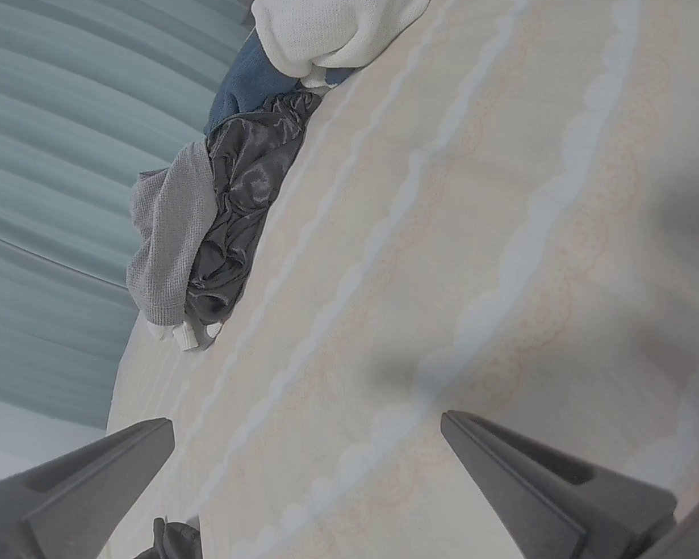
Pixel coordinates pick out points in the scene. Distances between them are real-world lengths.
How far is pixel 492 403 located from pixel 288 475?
0.121 metres

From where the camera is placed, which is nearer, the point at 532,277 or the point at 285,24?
the point at 532,277

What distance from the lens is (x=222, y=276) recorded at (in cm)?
27.5

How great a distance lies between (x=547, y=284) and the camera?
0.312ft

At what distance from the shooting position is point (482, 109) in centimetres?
13.8

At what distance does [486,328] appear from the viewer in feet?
0.350

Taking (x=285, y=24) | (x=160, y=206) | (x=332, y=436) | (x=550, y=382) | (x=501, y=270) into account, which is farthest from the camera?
(x=160, y=206)

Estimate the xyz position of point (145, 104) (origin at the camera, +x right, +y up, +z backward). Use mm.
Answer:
(-909, 814, -1014)

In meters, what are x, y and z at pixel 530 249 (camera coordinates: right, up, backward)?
(0.068, 0.011, -0.103)

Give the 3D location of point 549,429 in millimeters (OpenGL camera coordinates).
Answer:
(64, -46, -78)

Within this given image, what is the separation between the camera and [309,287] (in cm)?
20.1

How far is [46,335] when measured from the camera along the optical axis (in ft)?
4.234

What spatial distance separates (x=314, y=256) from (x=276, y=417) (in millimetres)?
113

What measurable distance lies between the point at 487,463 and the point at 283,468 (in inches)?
5.10

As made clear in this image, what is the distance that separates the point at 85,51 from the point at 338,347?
161.9 centimetres

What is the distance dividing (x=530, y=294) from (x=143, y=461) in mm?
134

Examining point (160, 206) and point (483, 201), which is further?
point (160, 206)

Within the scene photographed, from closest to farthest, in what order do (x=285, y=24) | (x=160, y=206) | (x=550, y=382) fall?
(x=550, y=382), (x=285, y=24), (x=160, y=206)

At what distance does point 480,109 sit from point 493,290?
0.099 metres

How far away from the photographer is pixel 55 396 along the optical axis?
150.8 centimetres

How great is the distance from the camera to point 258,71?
25.3 cm

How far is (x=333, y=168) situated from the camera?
9.21 inches

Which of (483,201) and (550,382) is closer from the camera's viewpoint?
(550,382)
